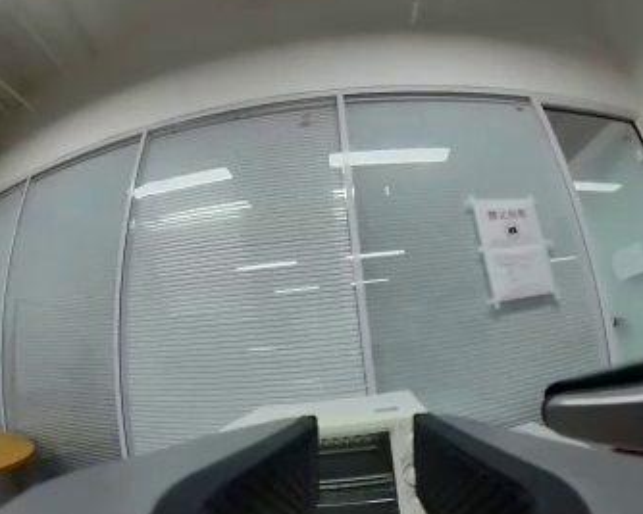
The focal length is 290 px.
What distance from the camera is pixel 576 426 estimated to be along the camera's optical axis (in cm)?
11.0

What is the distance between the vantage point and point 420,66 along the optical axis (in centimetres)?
138.4

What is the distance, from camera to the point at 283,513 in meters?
0.064

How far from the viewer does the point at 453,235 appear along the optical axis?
1.094m

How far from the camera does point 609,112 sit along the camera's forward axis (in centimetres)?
119.1

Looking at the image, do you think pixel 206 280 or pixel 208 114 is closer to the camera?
pixel 206 280

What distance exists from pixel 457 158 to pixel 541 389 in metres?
1.063

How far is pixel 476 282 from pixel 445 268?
13.6 centimetres

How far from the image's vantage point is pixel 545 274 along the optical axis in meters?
0.981

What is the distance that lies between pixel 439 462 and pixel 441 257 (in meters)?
1.096

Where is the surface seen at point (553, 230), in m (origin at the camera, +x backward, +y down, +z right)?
(-1.040, -0.137, 1.018)

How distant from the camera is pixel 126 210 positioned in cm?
133.0

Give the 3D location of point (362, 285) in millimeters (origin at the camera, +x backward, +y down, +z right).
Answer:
(-1072, 108, 154)

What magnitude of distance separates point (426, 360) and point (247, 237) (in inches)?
33.76

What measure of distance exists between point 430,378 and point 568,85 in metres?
1.926

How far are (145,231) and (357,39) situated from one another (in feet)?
5.062

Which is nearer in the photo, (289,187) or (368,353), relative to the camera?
(368,353)

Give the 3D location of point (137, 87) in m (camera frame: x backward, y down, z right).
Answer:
(-1.629, -1.084, -1.204)

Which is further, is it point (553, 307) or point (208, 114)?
point (208, 114)

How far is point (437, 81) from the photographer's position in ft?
4.396

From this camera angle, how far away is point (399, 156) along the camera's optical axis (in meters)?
1.231
